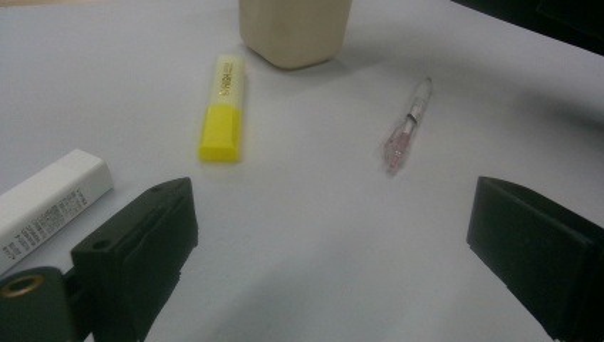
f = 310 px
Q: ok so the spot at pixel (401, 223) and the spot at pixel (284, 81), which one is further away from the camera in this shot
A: spot at pixel (284, 81)
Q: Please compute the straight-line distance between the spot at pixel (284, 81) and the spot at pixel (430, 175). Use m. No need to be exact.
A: 0.14
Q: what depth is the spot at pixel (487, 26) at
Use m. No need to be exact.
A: 0.46
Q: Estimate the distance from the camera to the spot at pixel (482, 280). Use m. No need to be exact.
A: 0.16
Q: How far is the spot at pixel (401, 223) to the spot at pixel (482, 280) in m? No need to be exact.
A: 0.05
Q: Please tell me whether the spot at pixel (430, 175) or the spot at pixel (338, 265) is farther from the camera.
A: spot at pixel (430, 175)
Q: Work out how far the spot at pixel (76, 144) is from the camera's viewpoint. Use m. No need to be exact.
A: 0.18
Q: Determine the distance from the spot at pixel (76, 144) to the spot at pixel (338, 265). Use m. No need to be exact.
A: 0.17
